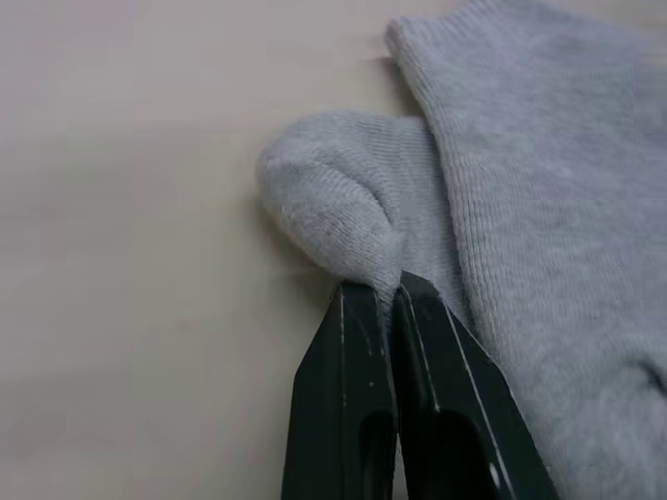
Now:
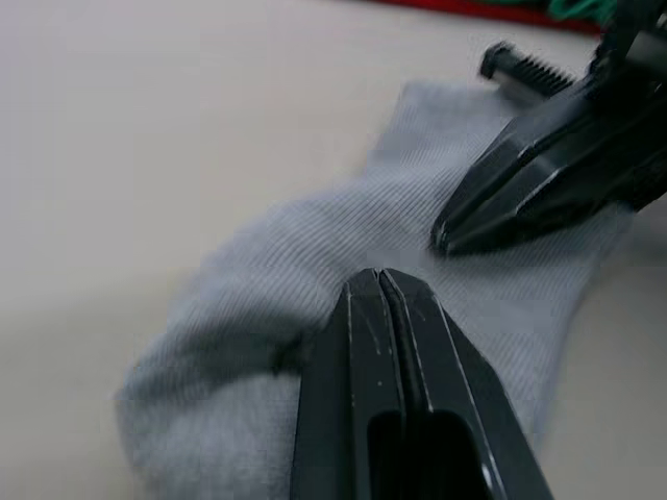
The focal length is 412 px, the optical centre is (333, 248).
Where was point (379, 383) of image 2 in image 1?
on the gripper
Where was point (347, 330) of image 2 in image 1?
on the gripper
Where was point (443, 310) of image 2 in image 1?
on the gripper
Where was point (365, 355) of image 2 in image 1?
on the gripper
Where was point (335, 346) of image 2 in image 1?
on the gripper
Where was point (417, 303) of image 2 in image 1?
on the gripper
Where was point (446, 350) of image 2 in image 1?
on the gripper
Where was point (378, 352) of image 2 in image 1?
on the gripper
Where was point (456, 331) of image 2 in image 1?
on the gripper
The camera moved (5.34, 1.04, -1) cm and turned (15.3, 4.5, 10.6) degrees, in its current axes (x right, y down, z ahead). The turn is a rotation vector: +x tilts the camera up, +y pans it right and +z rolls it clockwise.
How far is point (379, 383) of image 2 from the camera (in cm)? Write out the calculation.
Match in image 1: it moves with the camera, so can't triangulate
Depth ≈ 6.0 cm
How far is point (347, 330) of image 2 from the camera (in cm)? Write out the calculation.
Match in image 1: it moves with the camera, so can't triangulate
Depth ≈ 6.7 cm
